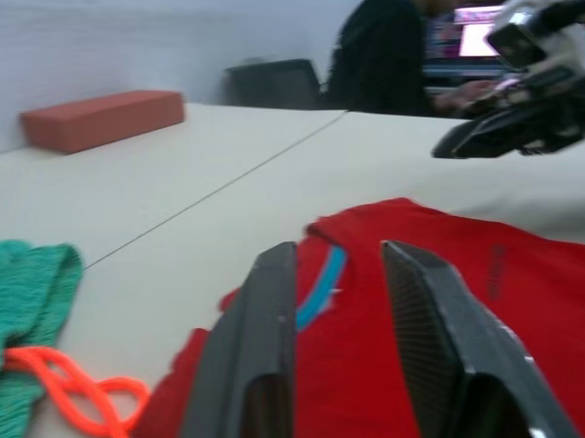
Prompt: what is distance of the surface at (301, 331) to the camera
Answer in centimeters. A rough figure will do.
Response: 21 centimeters, roughly.

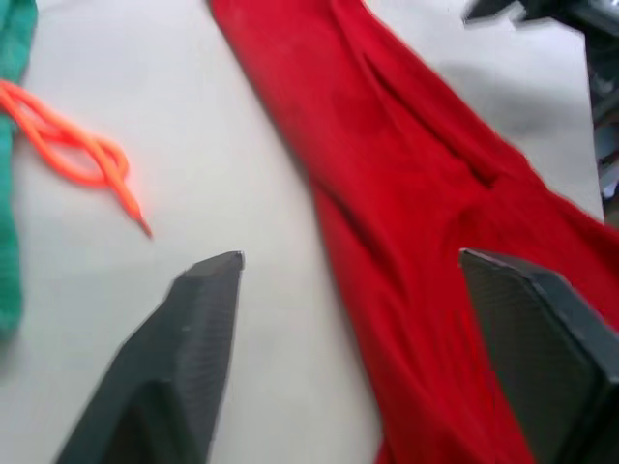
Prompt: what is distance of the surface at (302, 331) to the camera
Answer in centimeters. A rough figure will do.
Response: 16 centimeters, roughly.

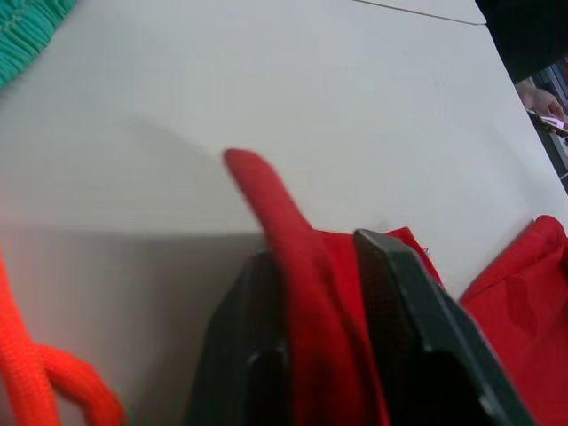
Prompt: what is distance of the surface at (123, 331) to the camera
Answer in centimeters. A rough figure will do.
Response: 8 centimeters, roughly.

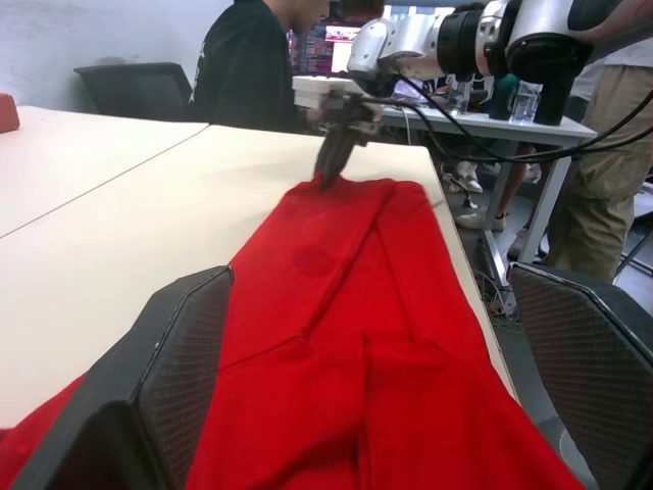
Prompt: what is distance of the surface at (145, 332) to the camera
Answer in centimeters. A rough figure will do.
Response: 7 centimeters, roughly.

